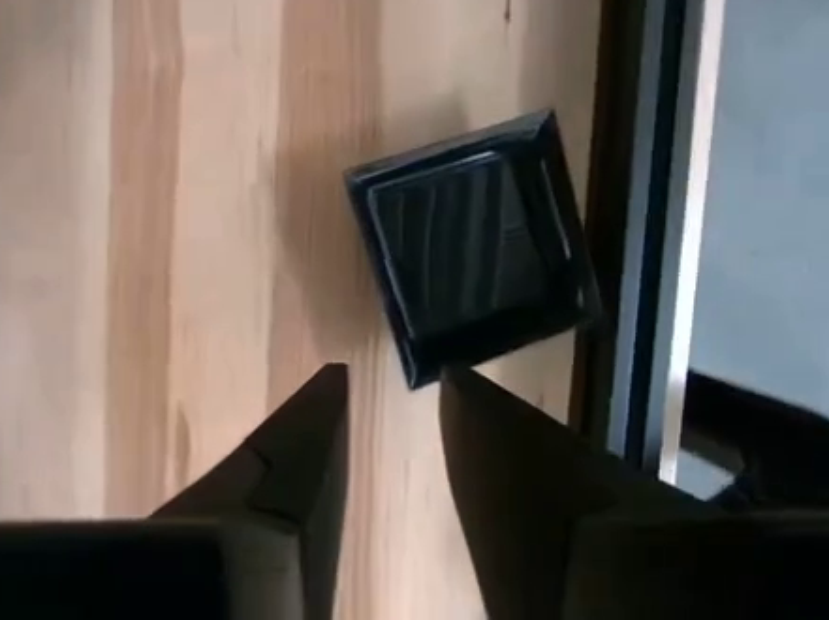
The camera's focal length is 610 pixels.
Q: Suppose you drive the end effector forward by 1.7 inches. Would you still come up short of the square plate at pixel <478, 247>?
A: Yes.
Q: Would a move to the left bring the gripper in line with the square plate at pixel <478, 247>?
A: No.
